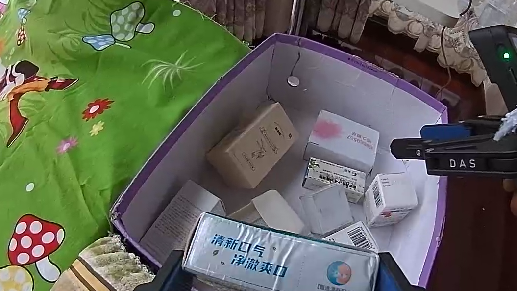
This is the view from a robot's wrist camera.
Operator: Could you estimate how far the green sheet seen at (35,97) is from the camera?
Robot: 27.1 centimetres.
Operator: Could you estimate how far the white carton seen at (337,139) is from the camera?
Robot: 37.8 centimetres.
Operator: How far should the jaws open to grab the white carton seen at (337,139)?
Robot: 8.8 centimetres.
